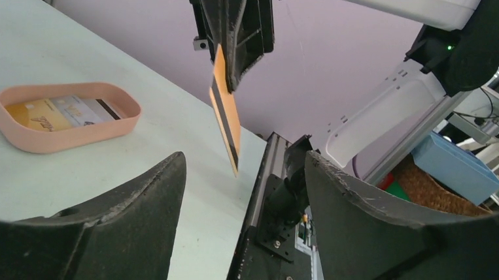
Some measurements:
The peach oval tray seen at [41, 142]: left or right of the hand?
left
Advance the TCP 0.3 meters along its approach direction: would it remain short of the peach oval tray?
No
